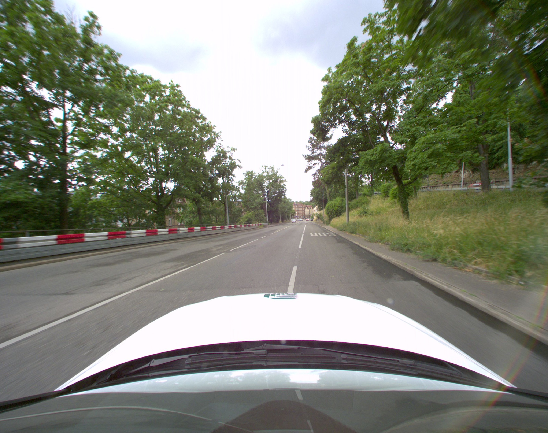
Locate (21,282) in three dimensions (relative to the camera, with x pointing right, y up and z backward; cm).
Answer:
(-585, -152, -469)

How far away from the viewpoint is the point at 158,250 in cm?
931

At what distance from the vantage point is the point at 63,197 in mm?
10246

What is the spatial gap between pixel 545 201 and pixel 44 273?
14223 millimetres

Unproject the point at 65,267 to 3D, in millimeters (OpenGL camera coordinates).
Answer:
(-6223, -1520, -6012)

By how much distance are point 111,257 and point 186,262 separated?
3071 millimetres

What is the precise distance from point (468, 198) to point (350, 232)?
1414 centimetres

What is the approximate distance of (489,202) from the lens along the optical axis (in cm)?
1924

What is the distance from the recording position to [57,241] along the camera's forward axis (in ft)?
23.7

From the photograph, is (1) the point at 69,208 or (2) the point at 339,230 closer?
(1) the point at 69,208

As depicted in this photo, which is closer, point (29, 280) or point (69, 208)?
point (29, 280)

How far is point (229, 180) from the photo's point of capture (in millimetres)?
30878

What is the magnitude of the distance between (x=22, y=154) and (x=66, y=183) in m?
2.15

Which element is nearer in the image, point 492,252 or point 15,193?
point 492,252

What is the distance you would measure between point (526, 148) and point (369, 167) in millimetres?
7802

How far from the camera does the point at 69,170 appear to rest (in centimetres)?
1102

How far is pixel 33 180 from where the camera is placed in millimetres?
8795

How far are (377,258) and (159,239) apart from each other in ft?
38.6

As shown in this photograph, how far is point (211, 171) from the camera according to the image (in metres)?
24.6

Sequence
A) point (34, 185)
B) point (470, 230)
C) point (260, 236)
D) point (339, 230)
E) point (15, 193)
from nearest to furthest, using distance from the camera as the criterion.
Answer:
point (470, 230) → point (15, 193) → point (34, 185) → point (260, 236) → point (339, 230)

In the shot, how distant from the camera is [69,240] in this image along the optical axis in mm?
7623

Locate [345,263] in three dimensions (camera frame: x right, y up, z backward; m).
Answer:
(2.30, -1.63, -6.96)

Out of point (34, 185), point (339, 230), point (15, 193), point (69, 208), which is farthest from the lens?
point (339, 230)
